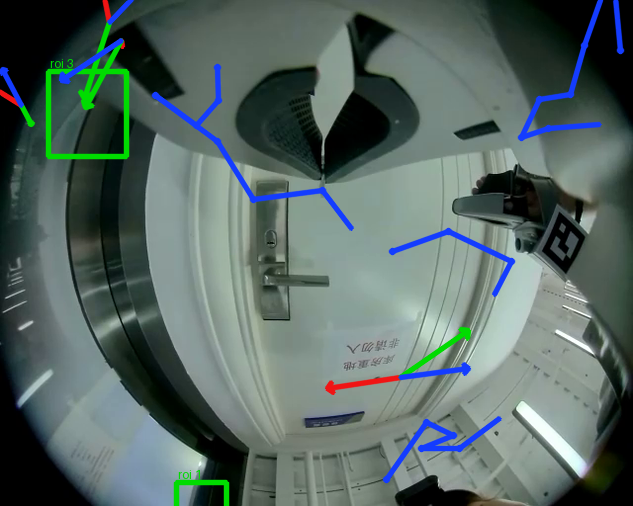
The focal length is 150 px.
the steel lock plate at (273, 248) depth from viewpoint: 33.0 centimetres.
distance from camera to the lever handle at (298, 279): 28.6 centimetres.
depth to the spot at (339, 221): 33.8 centimetres.
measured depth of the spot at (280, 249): 33.3 centimetres.
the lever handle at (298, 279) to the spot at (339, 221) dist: 16.2 centimetres.
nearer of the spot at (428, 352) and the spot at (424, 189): The spot at (424, 189).
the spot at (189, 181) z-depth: 23.9 centimetres.
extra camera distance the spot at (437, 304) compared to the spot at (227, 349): 8.6 centimetres.
